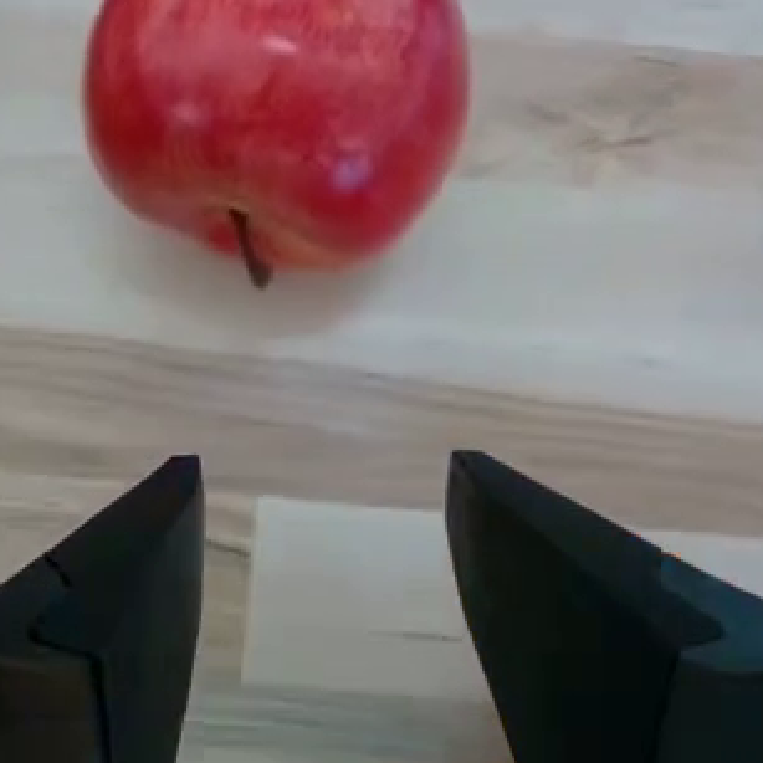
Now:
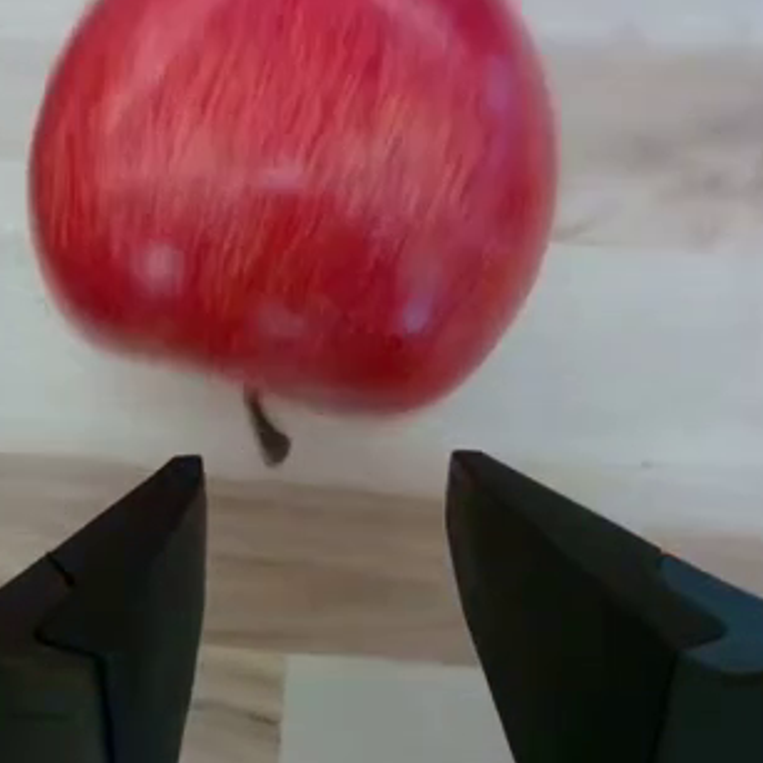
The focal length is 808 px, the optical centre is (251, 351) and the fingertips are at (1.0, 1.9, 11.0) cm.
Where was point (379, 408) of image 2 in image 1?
[340, 245]
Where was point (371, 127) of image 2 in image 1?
[341, 30]
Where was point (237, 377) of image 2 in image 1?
[237, 197]
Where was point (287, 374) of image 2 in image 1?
[274, 204]
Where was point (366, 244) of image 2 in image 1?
[336, 108]
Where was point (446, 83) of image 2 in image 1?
[393, 2]
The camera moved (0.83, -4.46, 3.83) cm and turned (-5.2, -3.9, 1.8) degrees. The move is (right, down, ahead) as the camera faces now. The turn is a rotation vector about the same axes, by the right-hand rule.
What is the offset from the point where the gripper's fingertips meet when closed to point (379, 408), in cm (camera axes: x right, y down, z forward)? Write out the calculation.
Match in image 1: (340, 245)
Lens distortion: small
Corrected for the turn = (340, 245) rotated by (5.2, 3.9, -1.8) degrees = (393, 164)
Disparity in y = 164 - 408 = -244 px
Pixels from centre = 164 - 351 = -187 px
Depth = (focal length * move down - pixels from centre * move ahead) / disparity = (808 * (-4.46) - (-187) * 3.83) / (-244) = (-3603.68 - (-716.21)) / (-244) = -2887.47 / (-244) = 11.8 cm
Right of the camera = (x - centre x) * depth / focal length = (379 - 251) * 11.8 / 808 = 1.9 cm
Down from the camera = (y - centre y) * depth / focal length = (408 - 351) * 11.8 / 808 = 0.8 cm
Offset = (right, down, depth) - fingertips = (1.9, 0.8, 11.8) - (1.0, 1.9, 11.0) = (0.9, -1.1, 0.8) cm
Between the fingers? maybe
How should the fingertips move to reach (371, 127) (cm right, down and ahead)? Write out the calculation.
Match in image 1: (341, 30)
Lens distortion: small
Corrected for the turn = (341, 30) rotated by (5.2, 3.9, -1.8) degrees = (390, -66)
Disparity in y = -66 - 127 = -193 px
Pixels from centre = -66 - 351 = -417 px
Depth = (focal length * move down - pixels from centre * move ahead) / disparity = (808 * (-4.46) - (-417) * 3.83) / (-193) = (-3603.68 - (-1597.11)) / (-193) = -2006.57 / (-193) = 10.4 cm
Right of the camera = (x - centre x) * depth / focal length = (371 - 251) * 10.4 / 808 = 1.5 cm
Down from the camera = (y - centre y) * depth / focal length = (127 - 351) * 10.4 / 808 = -2.9 cm
Offset = (right, down, depth) - fingertips = (1.5, -2.9, 10.4) - (1.0, 1.9, 11.0) = (0.5, -4.8, -0.6) cm
Between the fingers? no
